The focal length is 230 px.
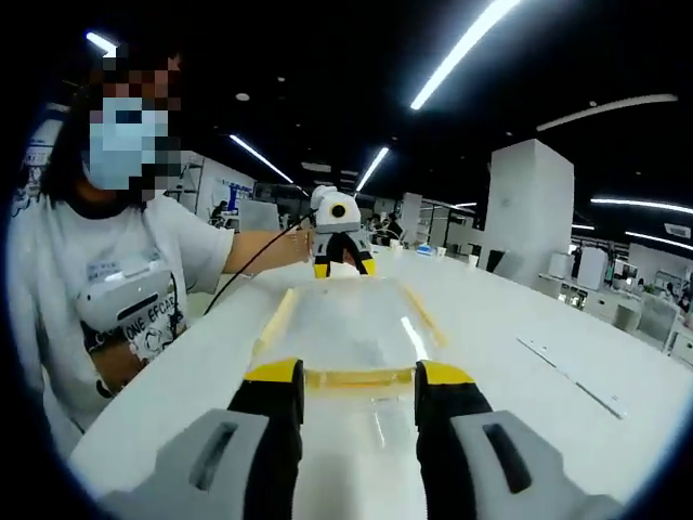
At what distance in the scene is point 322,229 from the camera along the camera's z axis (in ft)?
1.274

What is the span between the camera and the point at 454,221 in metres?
5.671

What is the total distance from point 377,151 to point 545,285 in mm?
3934

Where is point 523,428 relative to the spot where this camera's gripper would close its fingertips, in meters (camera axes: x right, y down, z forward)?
(0.046, 0.002, -0.079)

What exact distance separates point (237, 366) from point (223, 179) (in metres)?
6.175

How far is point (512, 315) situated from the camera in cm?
52.5

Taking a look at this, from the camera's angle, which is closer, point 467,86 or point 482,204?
point 467,86

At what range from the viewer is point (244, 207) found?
1704 millimetres

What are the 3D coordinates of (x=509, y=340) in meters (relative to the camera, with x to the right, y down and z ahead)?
(0.297, 0.152, 0.368)

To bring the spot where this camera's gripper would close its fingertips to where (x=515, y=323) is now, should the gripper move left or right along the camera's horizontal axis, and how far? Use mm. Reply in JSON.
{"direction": "right", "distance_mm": 379}

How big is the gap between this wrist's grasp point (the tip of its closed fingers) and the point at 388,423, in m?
0.103

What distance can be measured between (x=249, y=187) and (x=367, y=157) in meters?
3.466

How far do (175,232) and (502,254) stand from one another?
119.34 inches

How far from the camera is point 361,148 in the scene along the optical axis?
4341mm

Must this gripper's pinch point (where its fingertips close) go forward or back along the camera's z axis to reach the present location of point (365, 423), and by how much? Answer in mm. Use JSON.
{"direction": "forward", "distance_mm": 44}

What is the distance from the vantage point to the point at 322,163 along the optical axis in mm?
5263

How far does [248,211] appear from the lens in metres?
1.751

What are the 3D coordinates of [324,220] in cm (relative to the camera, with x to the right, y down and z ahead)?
(-6.1, -7.5, 38.1)

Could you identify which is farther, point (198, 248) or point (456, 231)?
point (456, 231)

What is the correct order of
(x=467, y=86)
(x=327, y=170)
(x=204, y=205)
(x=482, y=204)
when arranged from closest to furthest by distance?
1. (x=467, y=86)
2. (x=482, y=204)
3. (x=204, y=205)
4. (x=327, y=170)

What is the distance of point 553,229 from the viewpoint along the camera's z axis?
7.450 ft

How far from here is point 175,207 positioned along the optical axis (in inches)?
12.77

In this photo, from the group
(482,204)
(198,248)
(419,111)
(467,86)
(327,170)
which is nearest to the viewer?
(198,248)

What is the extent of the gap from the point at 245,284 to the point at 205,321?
0.207m

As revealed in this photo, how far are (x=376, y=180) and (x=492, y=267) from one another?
378.8 centimetres

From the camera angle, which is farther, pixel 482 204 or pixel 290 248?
pixel 482 204

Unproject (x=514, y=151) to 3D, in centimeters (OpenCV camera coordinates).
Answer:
(227.5, -167.5, 249.3)
